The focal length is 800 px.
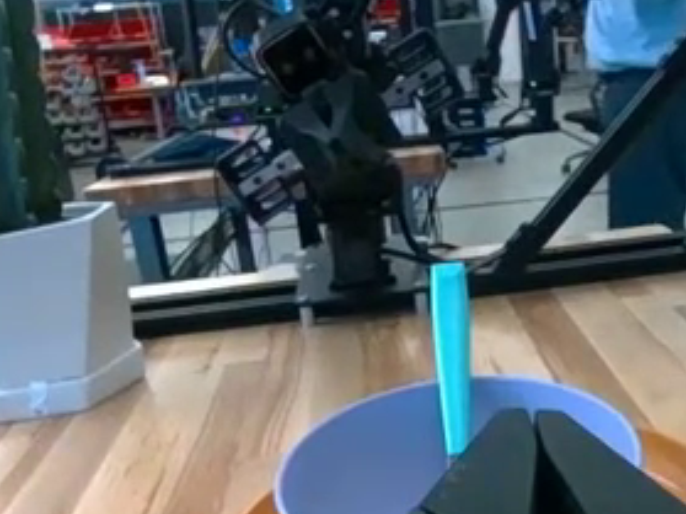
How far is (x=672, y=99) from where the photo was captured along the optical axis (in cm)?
72.2

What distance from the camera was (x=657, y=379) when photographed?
1.788 feet

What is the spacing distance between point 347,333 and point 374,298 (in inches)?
2.20

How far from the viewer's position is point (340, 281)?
795 mm

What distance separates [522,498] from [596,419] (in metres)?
0.294

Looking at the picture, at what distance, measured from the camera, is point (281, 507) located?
311mm

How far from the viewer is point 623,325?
65.4 centimetres

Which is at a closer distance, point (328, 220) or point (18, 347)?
point (18, 347)

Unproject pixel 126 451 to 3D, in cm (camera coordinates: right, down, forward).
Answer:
(-14.6, 13.5, 56.9)

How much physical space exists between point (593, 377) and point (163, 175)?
1.425m

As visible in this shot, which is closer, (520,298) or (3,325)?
(3,325)

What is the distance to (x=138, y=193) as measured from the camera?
5.822ft

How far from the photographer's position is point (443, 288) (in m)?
0.410

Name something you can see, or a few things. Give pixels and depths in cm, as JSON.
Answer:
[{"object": "bowl", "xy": [355, 507], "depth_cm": 36.2}]

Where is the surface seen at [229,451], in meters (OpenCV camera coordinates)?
(-0.074, 0.131, 0.545)

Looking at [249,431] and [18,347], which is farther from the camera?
[18,347]

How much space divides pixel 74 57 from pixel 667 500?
197.37 inches

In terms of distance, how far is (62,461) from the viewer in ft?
1.861
